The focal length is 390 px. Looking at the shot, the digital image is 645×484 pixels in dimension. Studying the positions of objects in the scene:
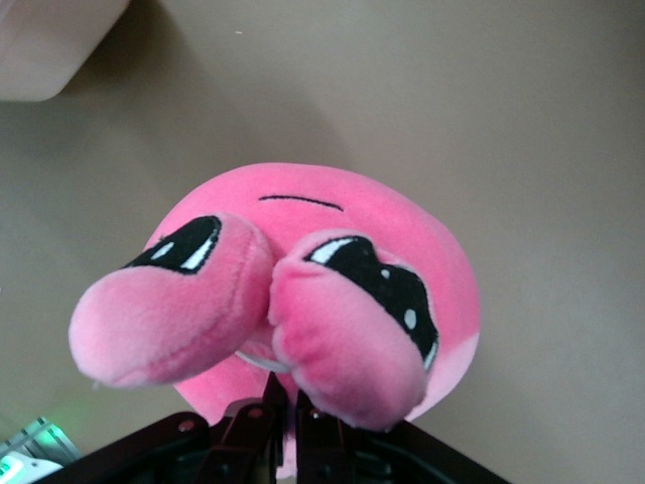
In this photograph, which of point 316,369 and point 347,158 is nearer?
point 316,369

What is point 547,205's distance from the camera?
0.37 meters

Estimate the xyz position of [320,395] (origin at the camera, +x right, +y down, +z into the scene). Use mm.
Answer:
(-1, 35, 89)

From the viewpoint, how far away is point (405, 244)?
134 millimetres

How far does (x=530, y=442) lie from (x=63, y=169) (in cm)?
61.8

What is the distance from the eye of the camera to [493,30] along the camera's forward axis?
34.5 centimetres

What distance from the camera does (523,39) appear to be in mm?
343

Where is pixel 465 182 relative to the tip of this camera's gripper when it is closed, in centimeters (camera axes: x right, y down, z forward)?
(14.8, -12.0, 21.7)

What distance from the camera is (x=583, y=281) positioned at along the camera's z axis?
387mm

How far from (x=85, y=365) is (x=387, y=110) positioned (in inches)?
13.75

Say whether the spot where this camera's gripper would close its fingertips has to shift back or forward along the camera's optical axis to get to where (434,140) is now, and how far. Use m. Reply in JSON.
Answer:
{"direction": "forward", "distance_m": 0.212}

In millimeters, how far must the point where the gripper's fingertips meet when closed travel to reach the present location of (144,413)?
452

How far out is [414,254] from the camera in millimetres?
134

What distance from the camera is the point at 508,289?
1.314ft

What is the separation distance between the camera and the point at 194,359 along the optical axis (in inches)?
3.40

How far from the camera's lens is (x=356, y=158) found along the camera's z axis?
1.284 ft

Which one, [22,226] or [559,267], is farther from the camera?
[22,226]

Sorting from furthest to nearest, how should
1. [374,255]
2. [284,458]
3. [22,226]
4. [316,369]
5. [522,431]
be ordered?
[22,226]
[522,431]
[284,458]
[374,255]
[316,369]

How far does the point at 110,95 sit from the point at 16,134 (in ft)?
0.43

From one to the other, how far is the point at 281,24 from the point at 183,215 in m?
0.30

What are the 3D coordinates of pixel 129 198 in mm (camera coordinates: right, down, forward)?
(-222, -52, 440)

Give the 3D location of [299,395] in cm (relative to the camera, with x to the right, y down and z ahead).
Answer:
(-0.8, 5.0, 12.8)

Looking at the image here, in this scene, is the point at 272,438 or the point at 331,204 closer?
the point at 272,438

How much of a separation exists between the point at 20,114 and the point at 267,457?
506mm

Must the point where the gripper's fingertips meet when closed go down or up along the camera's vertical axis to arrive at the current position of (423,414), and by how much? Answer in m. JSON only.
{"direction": "down", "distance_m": 0.139}

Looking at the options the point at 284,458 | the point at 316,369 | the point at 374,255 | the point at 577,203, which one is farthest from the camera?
the point at 577,203

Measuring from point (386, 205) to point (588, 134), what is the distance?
0.32 m
